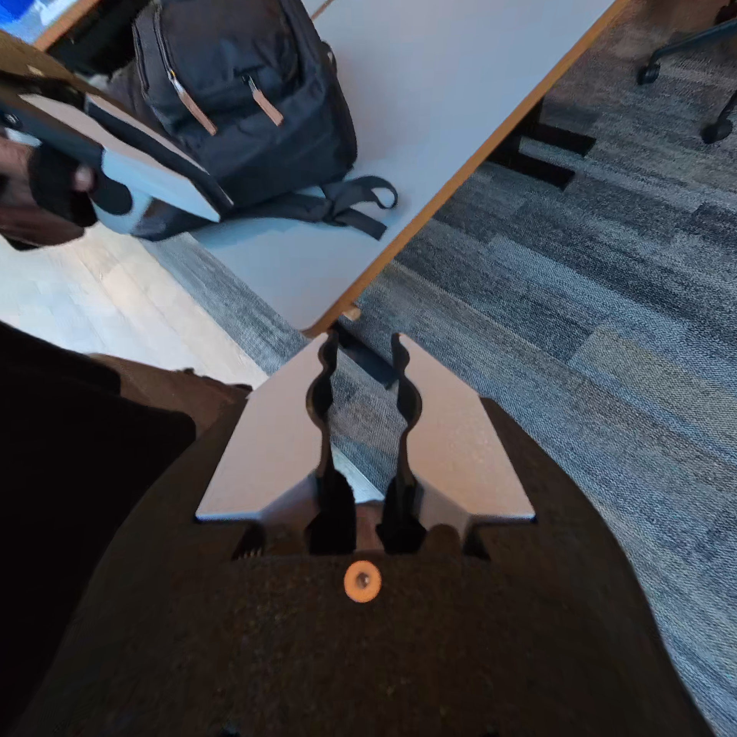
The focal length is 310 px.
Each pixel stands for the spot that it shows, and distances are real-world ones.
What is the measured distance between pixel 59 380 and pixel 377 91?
0.668 meters

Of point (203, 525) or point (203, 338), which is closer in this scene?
point (203, 525)

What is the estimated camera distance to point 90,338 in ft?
5.531

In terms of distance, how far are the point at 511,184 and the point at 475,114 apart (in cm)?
98.4

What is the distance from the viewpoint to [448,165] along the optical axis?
47.2 cm

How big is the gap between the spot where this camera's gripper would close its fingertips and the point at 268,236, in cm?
46.0

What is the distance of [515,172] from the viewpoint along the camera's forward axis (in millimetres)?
1307

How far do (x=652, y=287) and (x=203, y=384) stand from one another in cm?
134.7

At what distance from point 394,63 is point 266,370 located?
1056mm

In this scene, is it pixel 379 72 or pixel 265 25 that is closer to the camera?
pixel 265 25

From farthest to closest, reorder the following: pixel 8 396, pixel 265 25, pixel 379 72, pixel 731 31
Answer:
1. pixel 731 31
2. pixel 379 72
3. pixel 265 25
4. pixel 8 396

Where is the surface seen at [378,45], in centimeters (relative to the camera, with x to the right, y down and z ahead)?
(1.9, -63.9, 61.1)

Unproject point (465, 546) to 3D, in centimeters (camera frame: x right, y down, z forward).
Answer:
(2.0, 3.7, 6.5)

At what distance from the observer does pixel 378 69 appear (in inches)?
23.13

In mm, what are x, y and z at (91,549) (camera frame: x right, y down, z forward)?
(-160, 105, 179)

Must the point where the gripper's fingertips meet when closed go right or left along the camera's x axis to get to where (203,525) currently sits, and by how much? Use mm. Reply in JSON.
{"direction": "left", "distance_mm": 32}

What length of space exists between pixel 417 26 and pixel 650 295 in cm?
102.7

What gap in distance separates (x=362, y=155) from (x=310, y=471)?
598 millimetres

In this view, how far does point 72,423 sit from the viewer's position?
200 millimetres

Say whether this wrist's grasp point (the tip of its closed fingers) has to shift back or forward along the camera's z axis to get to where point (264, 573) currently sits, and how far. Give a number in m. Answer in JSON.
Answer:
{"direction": "back", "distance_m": 0.102}

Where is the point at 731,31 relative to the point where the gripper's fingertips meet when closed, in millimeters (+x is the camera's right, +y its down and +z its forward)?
(1253, -1148, 916)

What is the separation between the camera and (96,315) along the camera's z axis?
173.5 cm

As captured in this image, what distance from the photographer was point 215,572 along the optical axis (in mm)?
51

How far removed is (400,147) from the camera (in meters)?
0.509

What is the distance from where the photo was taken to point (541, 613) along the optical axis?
1.81 inches

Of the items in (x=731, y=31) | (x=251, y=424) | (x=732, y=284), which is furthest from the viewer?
(x=731, y=31)

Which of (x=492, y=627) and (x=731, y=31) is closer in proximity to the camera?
(x=492, y=627)
